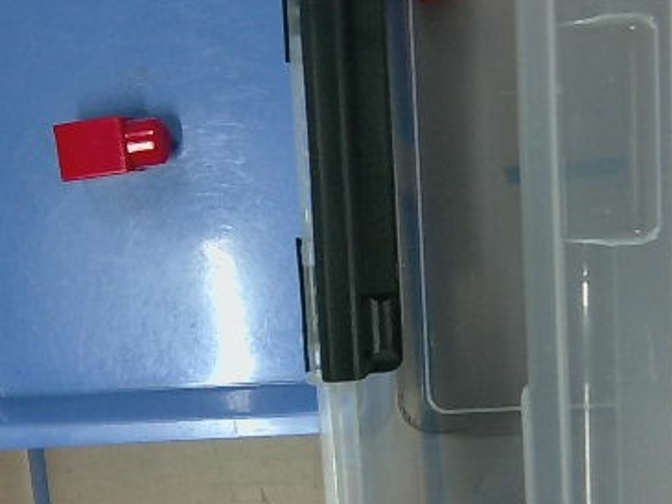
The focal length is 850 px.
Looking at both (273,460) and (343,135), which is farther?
(273,460)

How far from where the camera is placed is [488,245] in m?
0.484

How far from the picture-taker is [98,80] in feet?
1.628

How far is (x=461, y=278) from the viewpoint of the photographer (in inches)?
19.17

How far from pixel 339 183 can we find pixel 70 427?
0.261 m

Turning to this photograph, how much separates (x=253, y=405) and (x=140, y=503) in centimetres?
9.8

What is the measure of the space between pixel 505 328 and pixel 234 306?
15.8 centimetres

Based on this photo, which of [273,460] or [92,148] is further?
[273,460]

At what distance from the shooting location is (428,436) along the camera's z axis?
1.637ft

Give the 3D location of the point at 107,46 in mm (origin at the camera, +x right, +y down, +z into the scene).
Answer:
(-129, -117, 494)

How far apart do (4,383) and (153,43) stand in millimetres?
219

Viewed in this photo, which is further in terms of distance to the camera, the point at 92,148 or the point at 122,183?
the point at 122,183

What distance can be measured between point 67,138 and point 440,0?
0.712 ft

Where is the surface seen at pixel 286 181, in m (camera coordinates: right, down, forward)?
(-0.028, -0.041, 0.494)

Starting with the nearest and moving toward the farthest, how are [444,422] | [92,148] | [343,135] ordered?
[343,135] → [92,148] → [444,422]

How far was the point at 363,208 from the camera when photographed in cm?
32.4

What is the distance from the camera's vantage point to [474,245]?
0.484 metres

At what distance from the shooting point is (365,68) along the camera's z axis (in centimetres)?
32.0

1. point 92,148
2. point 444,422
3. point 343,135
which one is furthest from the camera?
point 444,422

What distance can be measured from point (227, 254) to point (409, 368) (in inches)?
4.93

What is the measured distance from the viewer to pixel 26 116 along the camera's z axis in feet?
1.646

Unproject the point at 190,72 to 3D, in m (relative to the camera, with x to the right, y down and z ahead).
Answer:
(-0.083, -0.102, 0.492)

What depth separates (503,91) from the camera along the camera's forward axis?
47.3 centimetres
